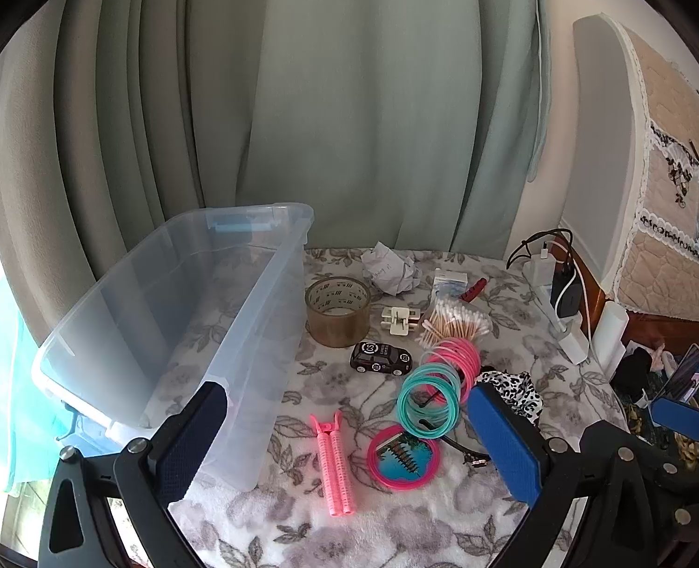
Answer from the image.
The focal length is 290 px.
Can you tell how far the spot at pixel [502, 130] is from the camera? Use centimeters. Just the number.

35.4

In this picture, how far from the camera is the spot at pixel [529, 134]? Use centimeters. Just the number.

36.1

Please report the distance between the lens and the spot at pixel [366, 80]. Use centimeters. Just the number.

34.7

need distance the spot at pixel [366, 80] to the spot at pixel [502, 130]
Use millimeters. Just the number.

222

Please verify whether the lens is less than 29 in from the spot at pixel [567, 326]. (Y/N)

Y

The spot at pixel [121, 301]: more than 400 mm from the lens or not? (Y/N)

N

